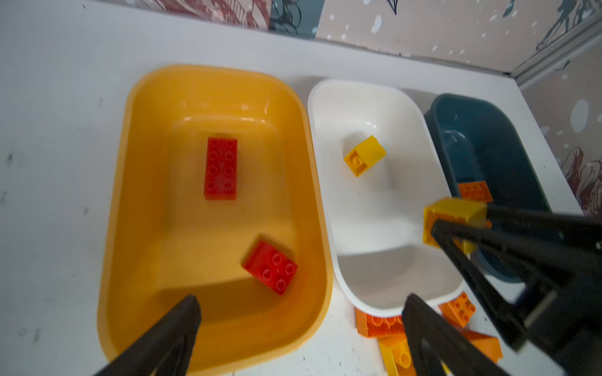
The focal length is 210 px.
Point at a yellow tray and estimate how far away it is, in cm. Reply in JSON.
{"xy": [180, 240], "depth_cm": 21.2}
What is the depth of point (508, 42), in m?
0.476
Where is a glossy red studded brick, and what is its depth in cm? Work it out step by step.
Position in the image: (268, 264)
Edge pixels: (252, 253), (290, 281)
Span in the image = sqrt((290 - 252)**2 + (281 - 253)**2) = 47 px
Physical span ~ 4.6 cm
Depth = focal length * physical span / span in the image = 210 * 4.6 / 47 = 20.6 cm
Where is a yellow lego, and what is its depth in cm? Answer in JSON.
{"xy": [368, 152], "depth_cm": 27.4}
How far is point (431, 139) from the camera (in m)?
0.268
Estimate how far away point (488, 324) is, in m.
0.280
